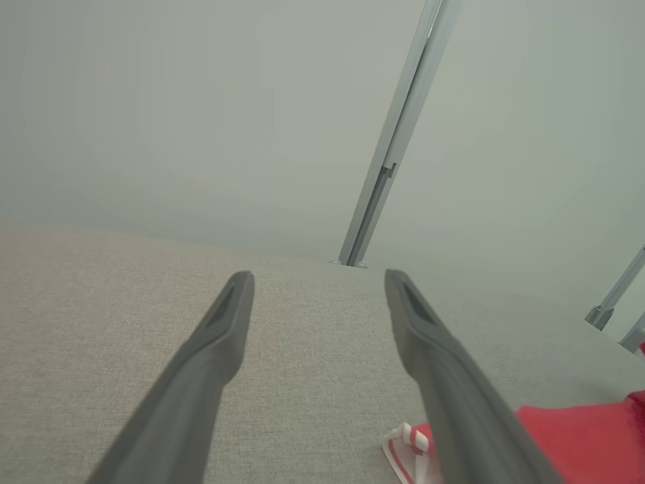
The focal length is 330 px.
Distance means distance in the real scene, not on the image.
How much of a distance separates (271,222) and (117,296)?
0.450 meters

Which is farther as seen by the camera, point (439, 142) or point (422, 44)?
point (439, 142)

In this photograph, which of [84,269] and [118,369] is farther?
[84,269]

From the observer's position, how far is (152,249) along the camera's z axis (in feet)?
1.272

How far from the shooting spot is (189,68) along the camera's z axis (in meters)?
0.568

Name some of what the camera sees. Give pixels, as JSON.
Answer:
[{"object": "garment", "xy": [607, 437]}]

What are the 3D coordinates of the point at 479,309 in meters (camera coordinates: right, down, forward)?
(0.233, 0.101, 0.480)

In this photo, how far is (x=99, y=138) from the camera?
57.6cm

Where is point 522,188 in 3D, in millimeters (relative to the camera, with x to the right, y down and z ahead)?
(513, -137, 836)

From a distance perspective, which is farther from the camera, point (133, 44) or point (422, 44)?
point (422, 44)

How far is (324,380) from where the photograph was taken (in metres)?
0.261

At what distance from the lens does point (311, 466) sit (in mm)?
196

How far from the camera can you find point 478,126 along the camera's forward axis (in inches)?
29.45

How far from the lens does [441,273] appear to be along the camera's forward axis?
0.890 meters

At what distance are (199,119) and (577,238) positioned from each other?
41.32 inches

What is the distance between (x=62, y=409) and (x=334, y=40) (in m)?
0.655

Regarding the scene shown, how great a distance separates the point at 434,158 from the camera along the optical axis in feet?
2.493

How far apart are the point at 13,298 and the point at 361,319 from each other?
0.309m
